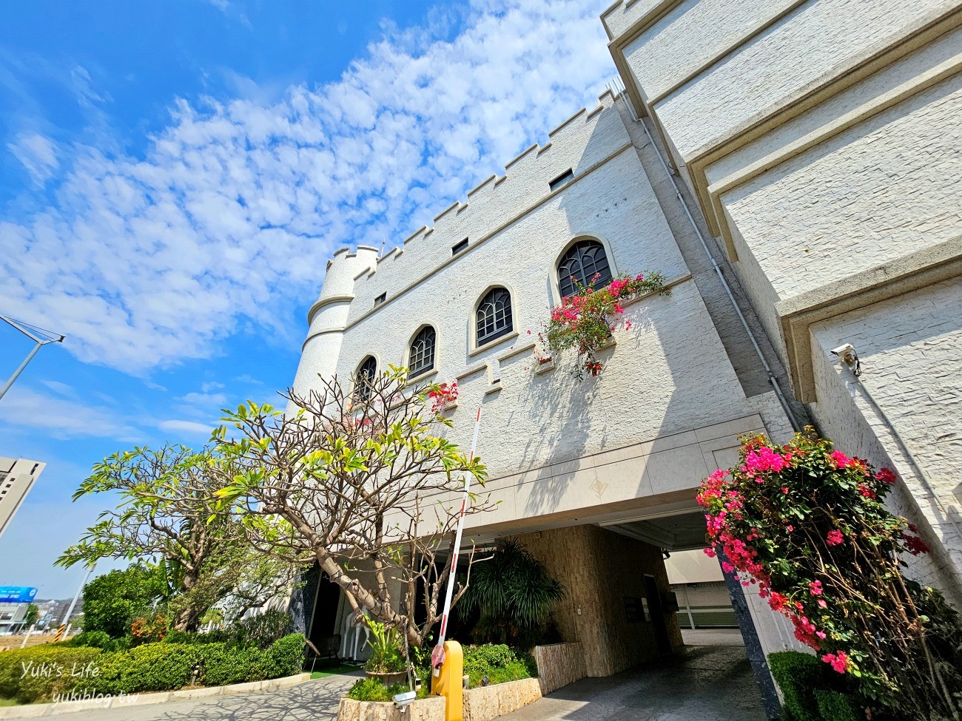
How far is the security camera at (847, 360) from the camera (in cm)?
334.2
